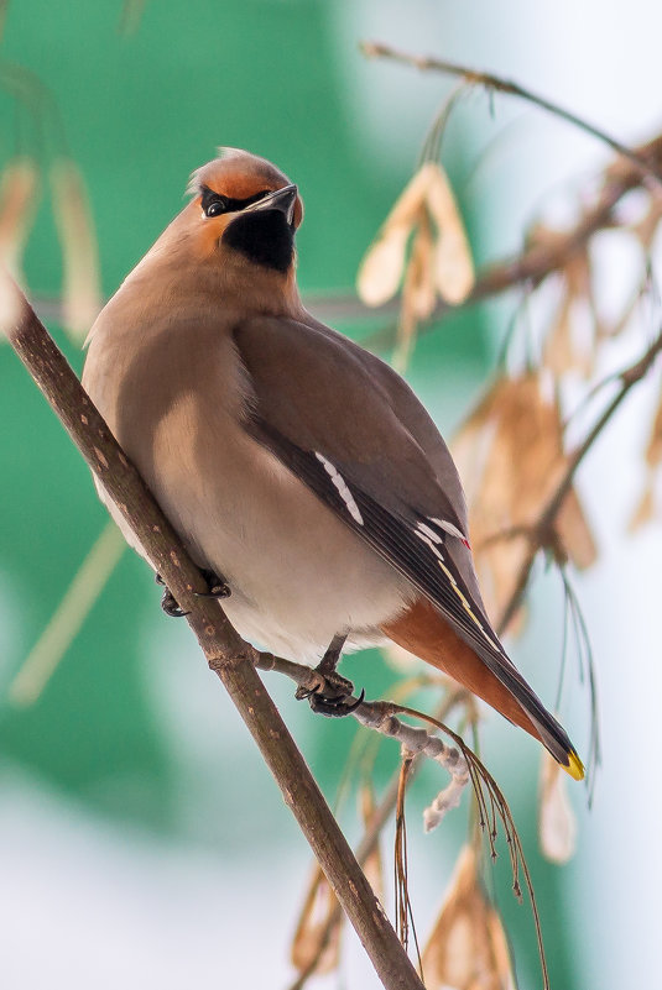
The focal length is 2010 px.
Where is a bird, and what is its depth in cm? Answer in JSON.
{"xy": [291, 450], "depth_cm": 45.8}
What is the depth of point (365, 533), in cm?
45.6
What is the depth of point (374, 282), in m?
0.49
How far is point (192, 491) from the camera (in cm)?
44.5
